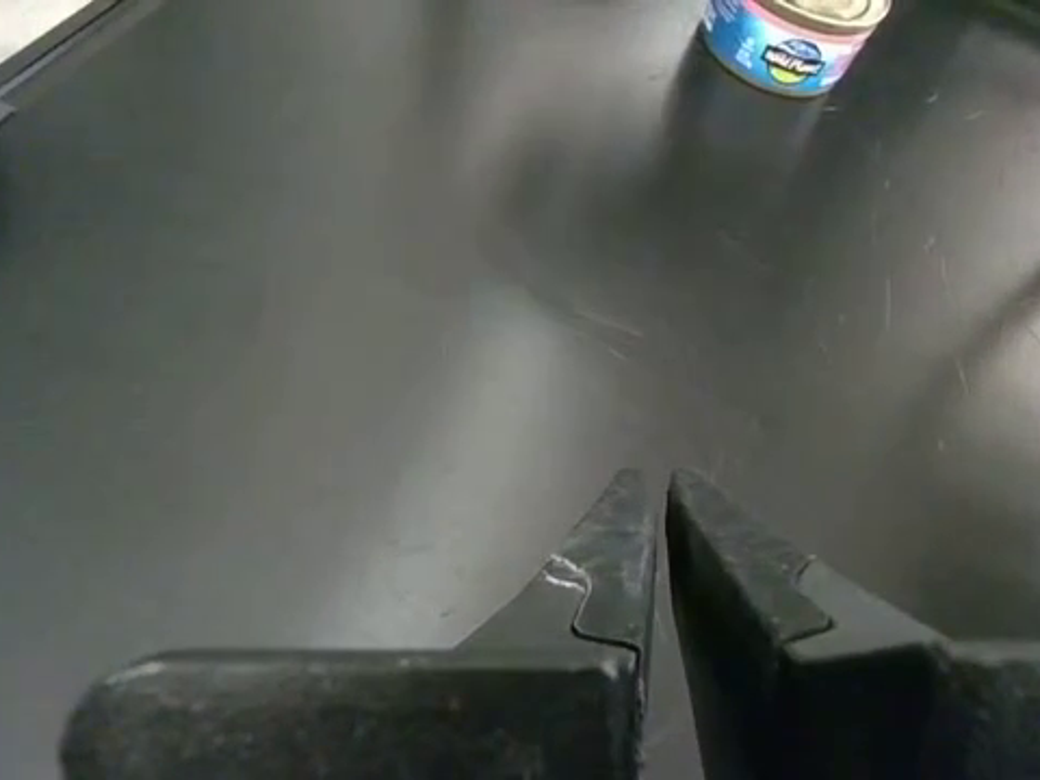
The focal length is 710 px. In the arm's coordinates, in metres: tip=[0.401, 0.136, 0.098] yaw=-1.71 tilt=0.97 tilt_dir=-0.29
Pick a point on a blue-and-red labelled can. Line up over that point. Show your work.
Blue-and-red labelled can: at (789, 42)
Going straight down, the gripper lands at: (559, 659)
Gap right in the picture ≈ 0.091 m
Gap up in the picture ≈ 0.273 m
Picture right, in the arm's axes = (cos(yaw), sin(yaw)) = (cos(-1.71), sin(-1.71)) = (-0.139, -0.990)
Picture up, in the arm's axes = (-sin(yaw), cos(yaw)) = (0.990, -0.139)
Move = gap right · picture right + gap up · picture up = 0.091 · (-0.139, -0.990) + 0.273 · (0.990, -0.139) = (0.258, -0.128) m
Goal = tip + move = (0.401, 0.136) + (0.258, -0.128) = (0.659, 0.008) m
Distance to move = √(0.258² + (-0.128)²) = 0.288 m
Already lined up (within 0.02 m)? 0.288 ≥ 0.02, so no
